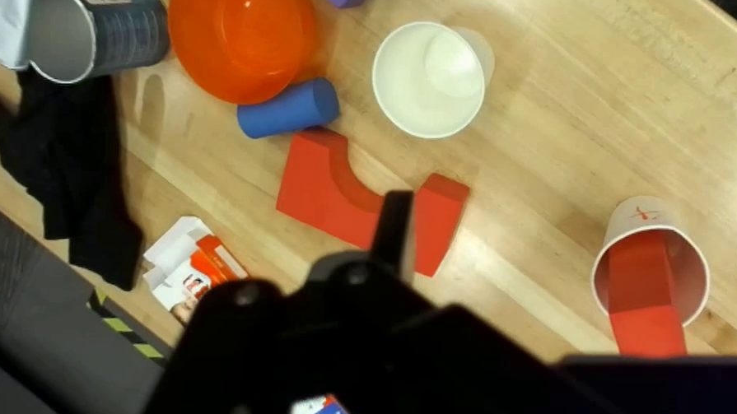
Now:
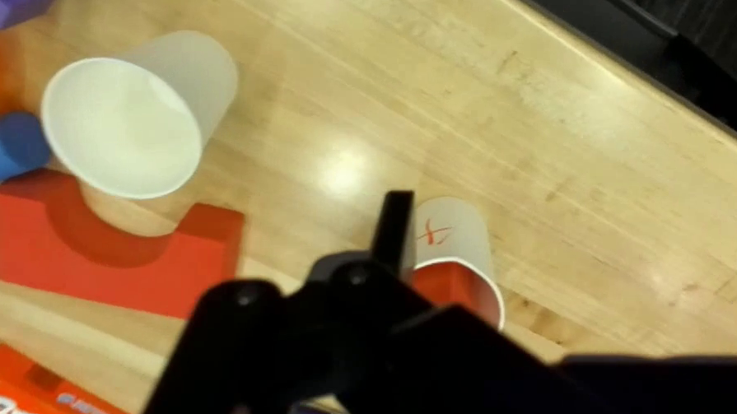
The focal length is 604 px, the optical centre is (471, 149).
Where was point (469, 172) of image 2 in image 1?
[674, 175]
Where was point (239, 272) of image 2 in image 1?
[454, 238]
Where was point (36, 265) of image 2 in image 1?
[307, 202]
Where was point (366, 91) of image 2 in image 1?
[595, 91]
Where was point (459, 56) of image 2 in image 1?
[682, 67]
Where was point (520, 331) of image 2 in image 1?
[698, 345]
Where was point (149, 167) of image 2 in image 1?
[429, 119]
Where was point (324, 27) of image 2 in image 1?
[571, 33]
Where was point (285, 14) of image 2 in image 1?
[542, 20]
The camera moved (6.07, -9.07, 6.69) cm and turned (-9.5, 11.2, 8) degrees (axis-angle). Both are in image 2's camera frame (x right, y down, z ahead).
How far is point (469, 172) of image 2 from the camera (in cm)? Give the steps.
Same point in image 1: (674, 175)
Lens distortion: small
Corrected for the turn = (674, 175) rotated by (9.5, -11.2, -8) degrees = (545, 56)
Disparity in y = 56 - 172 = -116 px
Pixels from centre = 56 - 149 = -93 px
Depth = (focal length * move down - pixels from centre * move ahead) / disparity = (604 * (-9.07) - (-93) * 6.69) / (-116) = (-5478.28 - (-622.17)) / (-116) = -4856.11 / (-116) = 41.9 cm
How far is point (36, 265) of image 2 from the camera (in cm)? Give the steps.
Same point in image 1: (307, 202)
Lens distortion: small
Corrected for the turn = (307, 202) rotated by (9.5, -11.2, -8) degrees = (175, 134)
Disparity in x = 175 - 36 = 139 px
Pixels from centre = 175 - 471 = -296 px
Depth = (focal length * move right - pixels from centre * move ahead) / disparity = (604 * 6.07 - (-296) * 6.69) / 139 = (3666.28 - (-1980.24)) / 139 = 5646.52 / 139 = 40.6 cm
